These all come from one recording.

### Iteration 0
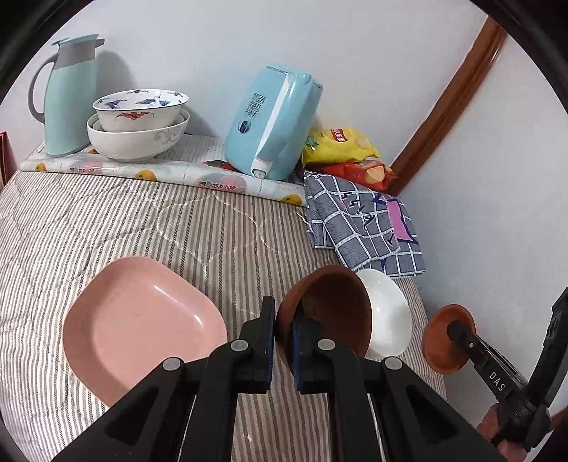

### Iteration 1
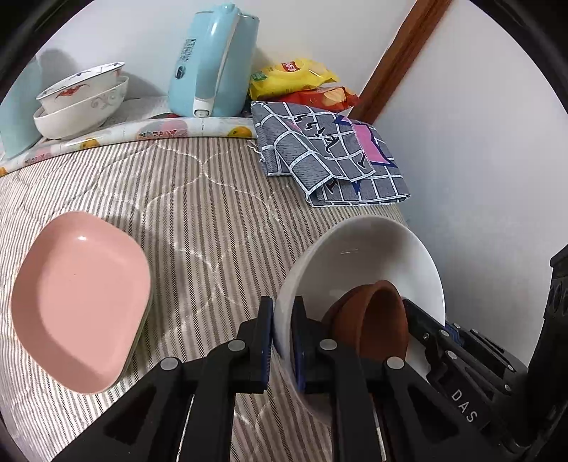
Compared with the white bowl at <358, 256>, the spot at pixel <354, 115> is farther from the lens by 39.5 cm.
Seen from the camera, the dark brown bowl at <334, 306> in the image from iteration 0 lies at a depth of 13.5 cm.
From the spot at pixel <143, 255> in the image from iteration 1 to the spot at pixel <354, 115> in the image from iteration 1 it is 63.9 cm.
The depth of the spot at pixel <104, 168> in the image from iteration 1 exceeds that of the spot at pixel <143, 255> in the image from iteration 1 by 6.1 cm.
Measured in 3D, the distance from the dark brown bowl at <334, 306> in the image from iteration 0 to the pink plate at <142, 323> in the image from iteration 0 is 17.5 cm.
